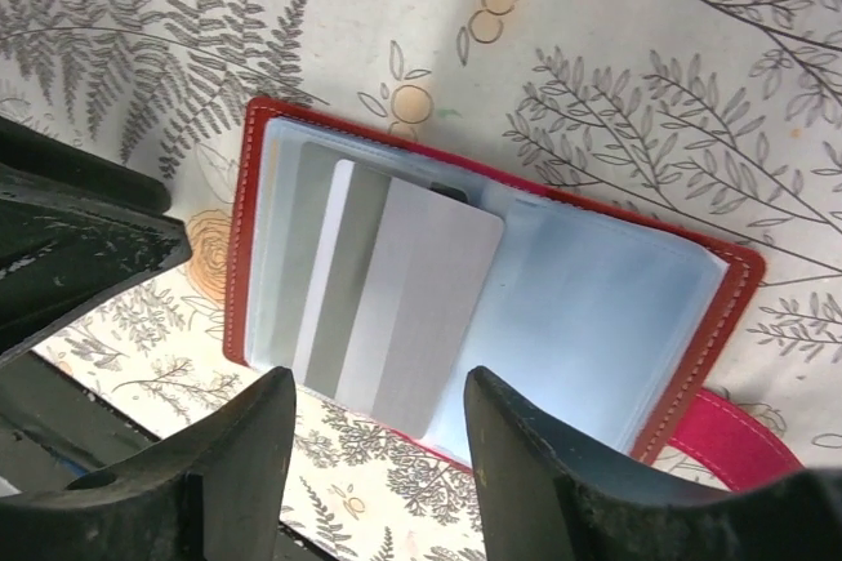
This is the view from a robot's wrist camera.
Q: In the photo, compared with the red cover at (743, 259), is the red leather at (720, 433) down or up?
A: down
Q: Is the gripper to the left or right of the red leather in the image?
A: left
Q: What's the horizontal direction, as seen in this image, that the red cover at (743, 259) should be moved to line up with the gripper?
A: left
